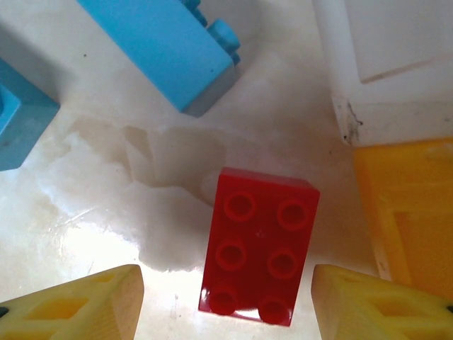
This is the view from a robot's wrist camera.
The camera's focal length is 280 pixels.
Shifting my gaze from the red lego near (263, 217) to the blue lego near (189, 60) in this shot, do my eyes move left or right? left
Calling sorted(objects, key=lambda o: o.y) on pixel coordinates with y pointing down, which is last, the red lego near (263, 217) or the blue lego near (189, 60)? the red lego
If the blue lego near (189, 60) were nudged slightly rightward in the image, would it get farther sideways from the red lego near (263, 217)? no
